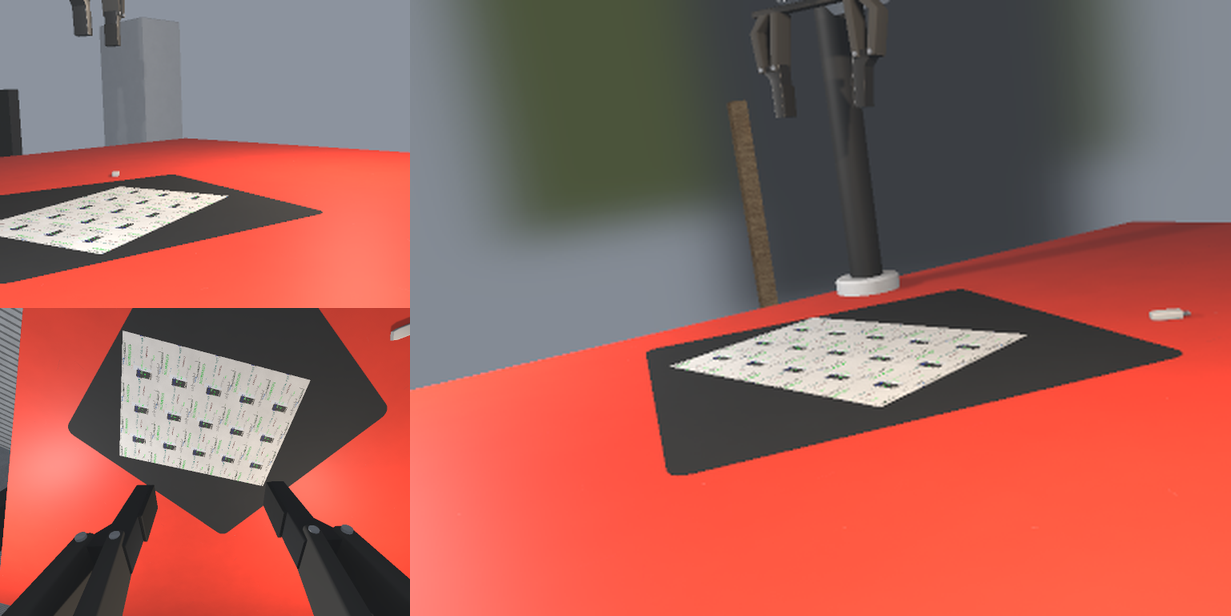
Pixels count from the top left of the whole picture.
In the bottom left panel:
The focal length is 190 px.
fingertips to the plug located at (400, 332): 37 cm
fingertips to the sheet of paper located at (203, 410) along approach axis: 23 cm
